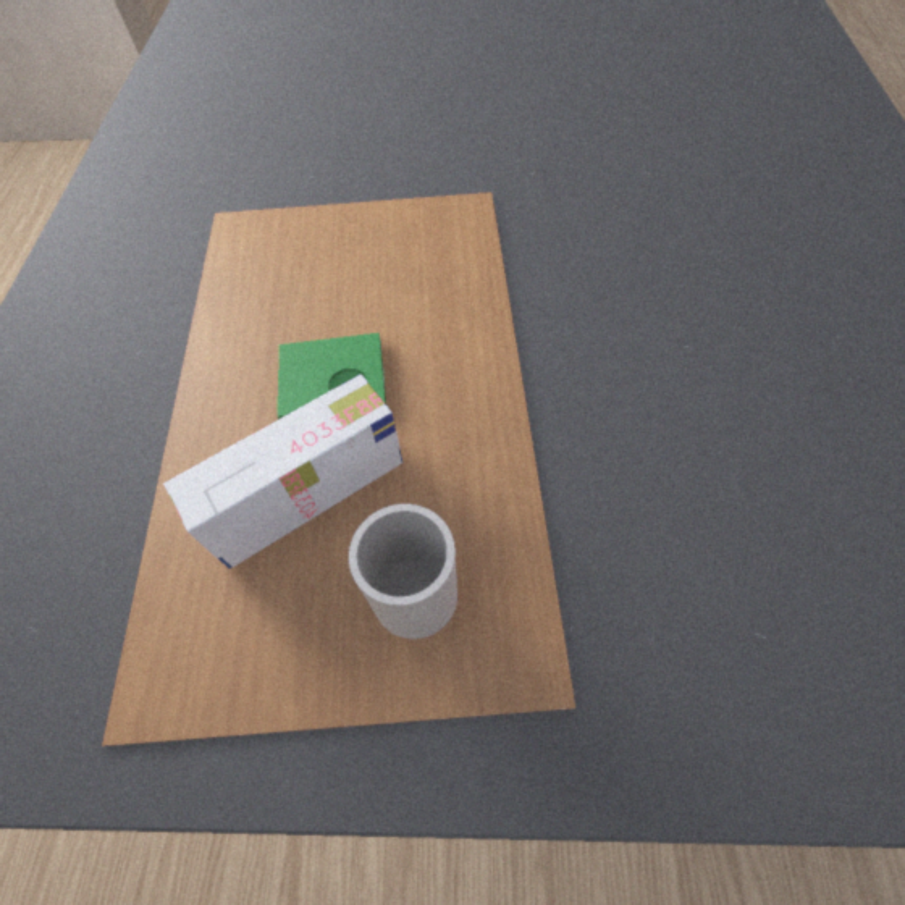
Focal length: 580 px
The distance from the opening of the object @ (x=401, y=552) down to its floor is 6.9 cm.
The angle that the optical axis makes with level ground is 60°.
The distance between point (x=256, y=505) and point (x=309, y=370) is 12.9 cm.
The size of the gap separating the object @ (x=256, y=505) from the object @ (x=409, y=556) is 5.4 cm.
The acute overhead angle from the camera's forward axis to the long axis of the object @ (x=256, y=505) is 58°.
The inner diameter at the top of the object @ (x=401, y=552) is 4.4 cm.
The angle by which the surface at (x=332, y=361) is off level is 0°.
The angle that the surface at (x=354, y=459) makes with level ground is 90°.
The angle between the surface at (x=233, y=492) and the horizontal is 1°.
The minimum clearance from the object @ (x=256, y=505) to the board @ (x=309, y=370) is 1.2 cm.
